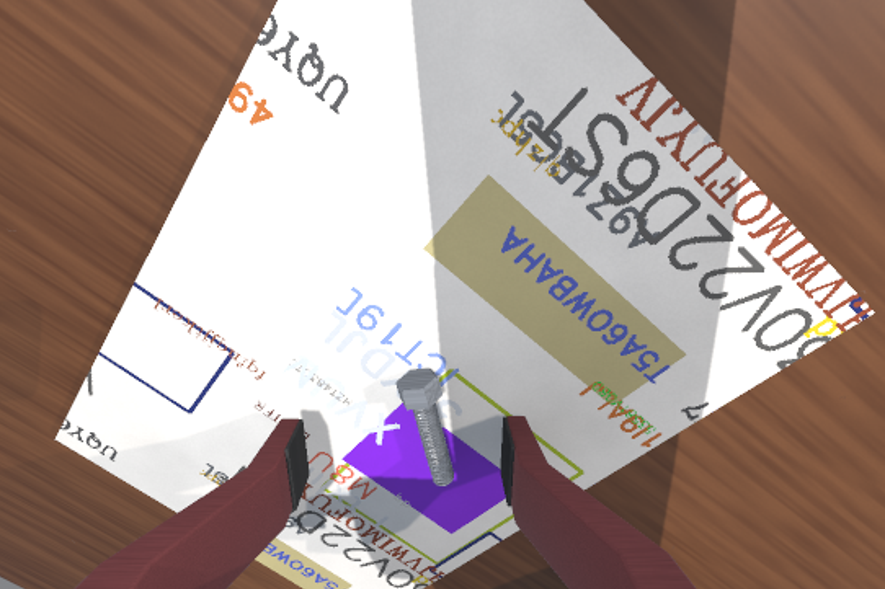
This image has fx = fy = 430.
- the book located at (448, 247) L/R of the jaws: Right
- sideways offset of the spot at pixel (165, 88) from fingertips: 0.07 metres to the left
- gripper advance to level with the spot at pixel (128, 336): 0.02 metres
- vertical error from the gripper axis to the book located at (448, 247), wrist view: 0.07 metres up
- fingertip move to the bolt located at (422, 400): 0.01 metres to the right / 0.02 metres up / 0.01 metres back
- the spot at pixel (128, 336) offset from gripper (L/R): 0.10 metres to the left
- Wrist-cam up/down from the gripper's centerline toward the spot at pixel (165, 88): Up
